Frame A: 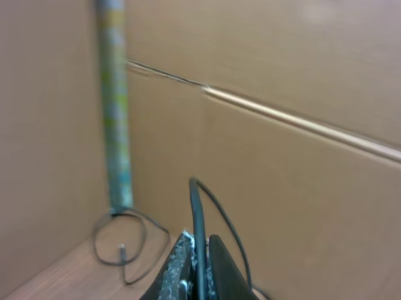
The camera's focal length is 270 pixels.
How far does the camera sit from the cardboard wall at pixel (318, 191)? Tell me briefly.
Roughly 18.0 inches.
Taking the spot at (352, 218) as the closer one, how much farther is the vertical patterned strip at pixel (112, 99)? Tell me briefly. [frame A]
My estimate is 6.0 inches.
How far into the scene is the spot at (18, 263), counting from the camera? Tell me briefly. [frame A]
Estimated at 22.3 inches.
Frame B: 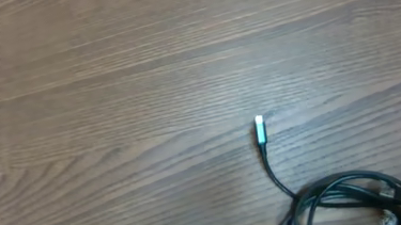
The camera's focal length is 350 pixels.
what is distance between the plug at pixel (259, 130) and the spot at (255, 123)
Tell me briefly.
Around 0.4 inches.
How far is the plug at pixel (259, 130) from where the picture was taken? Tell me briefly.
Around 15.1 inches.
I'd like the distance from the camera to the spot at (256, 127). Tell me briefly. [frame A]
It's 18.8 inches away.
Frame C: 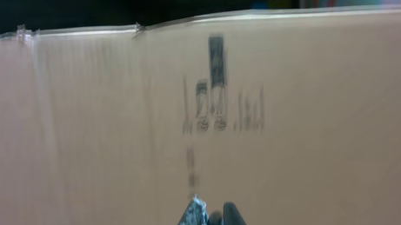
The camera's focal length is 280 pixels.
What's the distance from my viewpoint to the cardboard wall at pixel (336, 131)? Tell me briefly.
I'd estimate 13.9 inches.
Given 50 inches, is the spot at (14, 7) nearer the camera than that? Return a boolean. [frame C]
false
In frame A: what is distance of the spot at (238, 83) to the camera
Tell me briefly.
18.2 inches.
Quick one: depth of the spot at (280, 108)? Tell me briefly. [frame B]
Somewhere near 15.4 inches.
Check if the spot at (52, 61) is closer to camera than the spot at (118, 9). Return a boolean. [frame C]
true
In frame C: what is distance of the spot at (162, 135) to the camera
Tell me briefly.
About 15.1 inches from the camera.
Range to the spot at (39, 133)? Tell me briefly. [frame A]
Around 19.4 inches.
